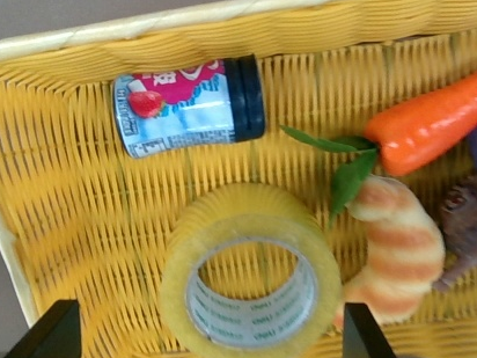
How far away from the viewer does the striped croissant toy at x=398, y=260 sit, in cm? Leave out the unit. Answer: 28.9
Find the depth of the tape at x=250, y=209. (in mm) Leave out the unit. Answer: 266
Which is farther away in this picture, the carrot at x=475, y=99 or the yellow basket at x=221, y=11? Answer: carrot
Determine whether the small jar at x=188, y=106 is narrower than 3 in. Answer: yes
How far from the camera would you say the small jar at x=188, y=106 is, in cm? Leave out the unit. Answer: 23.7
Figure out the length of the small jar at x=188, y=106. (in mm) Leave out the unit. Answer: 78
